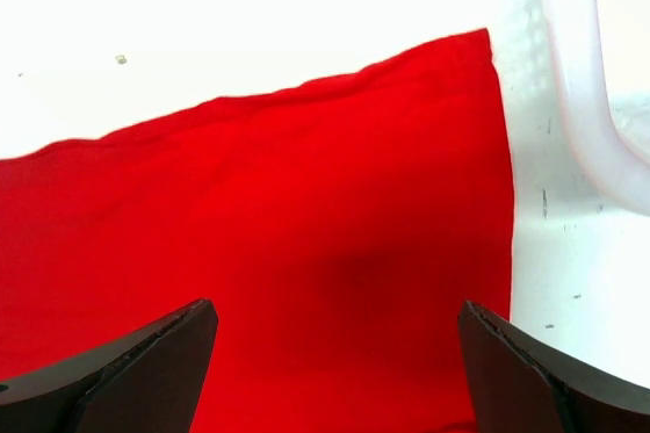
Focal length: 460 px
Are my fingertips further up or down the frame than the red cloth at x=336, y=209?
down
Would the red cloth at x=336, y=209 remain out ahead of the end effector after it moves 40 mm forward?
yep
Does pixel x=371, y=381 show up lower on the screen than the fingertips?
yep
